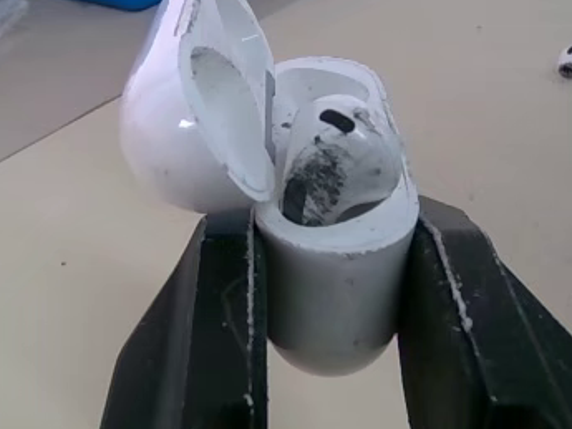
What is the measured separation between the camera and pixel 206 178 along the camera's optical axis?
72mm

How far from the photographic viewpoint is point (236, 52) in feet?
0.307

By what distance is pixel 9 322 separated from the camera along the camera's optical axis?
189mm

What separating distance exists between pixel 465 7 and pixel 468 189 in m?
0.202

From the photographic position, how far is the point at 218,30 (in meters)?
0.089

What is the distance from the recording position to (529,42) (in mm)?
350

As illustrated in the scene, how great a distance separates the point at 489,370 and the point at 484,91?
263 millimetres

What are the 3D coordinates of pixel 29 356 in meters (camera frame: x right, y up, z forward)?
(-0.070, -0.039, 0.178)

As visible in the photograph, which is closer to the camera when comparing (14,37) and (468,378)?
(468,378)

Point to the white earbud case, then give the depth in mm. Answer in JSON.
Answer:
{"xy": [317, 222], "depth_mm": 77}

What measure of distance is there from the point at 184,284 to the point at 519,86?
0.275 metres

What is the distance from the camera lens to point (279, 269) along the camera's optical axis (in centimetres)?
7.8

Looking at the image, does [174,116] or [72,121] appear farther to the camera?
[72,121]

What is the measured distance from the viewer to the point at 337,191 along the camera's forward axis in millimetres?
76

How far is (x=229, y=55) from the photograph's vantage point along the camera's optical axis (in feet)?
0.286

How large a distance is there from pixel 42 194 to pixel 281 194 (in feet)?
0.615

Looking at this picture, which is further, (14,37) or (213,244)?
(14,37)

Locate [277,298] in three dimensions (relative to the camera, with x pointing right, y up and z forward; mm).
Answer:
(-1, -10, 81)
